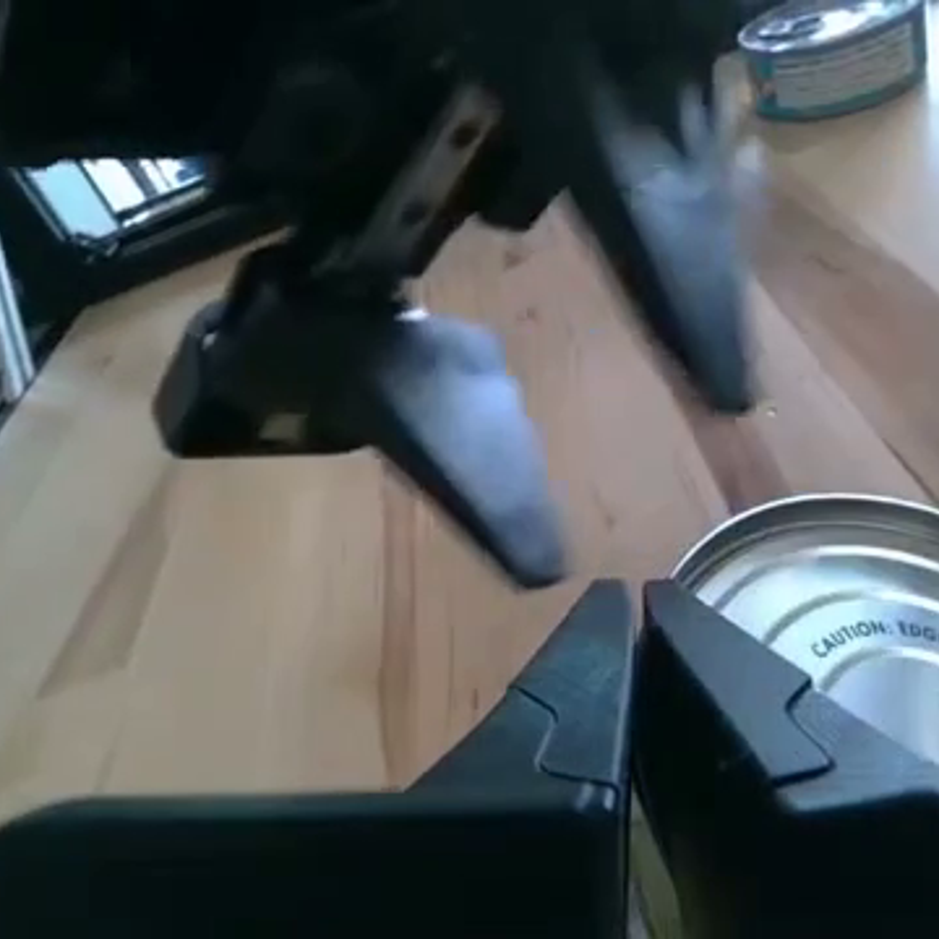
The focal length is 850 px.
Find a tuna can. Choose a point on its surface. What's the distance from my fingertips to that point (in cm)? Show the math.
Where the fingertips would meet: pixel (645, 615), depth ≈ 10.9 cm
Tuna can: pixel (835, 53), depth ≈ 37.4 cm
Forward = object depth − fingertip depth = 37.4 − 10.9 = 26.5 cm
Right of the fingertips ≈ 11.0 cm
Down from the fingertips ≈ -20.4 cm
Distance = √(forward² + right² + down²) = √(26.5² + 11.0² + (-20.4)²) = 35.2 cm
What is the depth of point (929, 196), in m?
0.308
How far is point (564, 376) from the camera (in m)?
0.296
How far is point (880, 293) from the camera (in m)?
0.273
